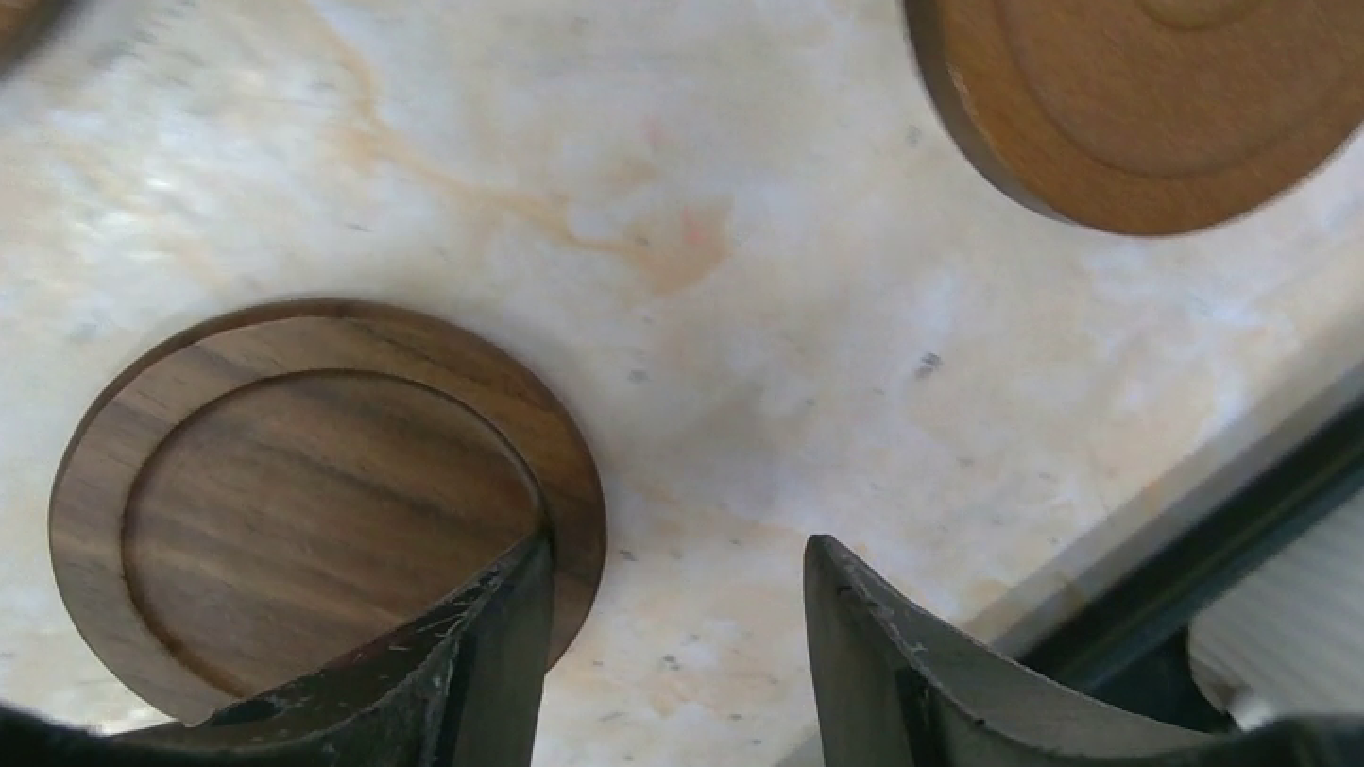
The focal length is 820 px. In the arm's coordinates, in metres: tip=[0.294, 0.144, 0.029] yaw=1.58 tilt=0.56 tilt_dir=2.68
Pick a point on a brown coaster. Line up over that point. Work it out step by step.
Brown coaster: pixel (318, 460)
Spot straight below the gripper: (658, 515)
Offset right in the picture ~ -0.060 m
Offset up in the picture ~ 0.021 m
Picture right, in the arm's axes = (cos(yaw), sin(yaw)) = (cos(1.58), sin(1.58)) = (-0.009, 1.000)
Picture up, in the arm's axes = (-sin(yaw), cos(yaw)) = (-1.000, -0.009)
Move = offset right * picture right + offset up * picture up = -0.060 * (-0.009, 1.000) + 0.021 * (-1.000, -0.009) = (-0.020, -0.060) m
New position = tip + move = (0.294, 0.144) + (-0.020, -0.060) = (0.274, 0.084) m
Length of the move = sqrt((-0.020)**2 + (-0.060)**2) = 0.063 m
Lined up already (within 0.02 m)? 0.063 >= 0.02, so no
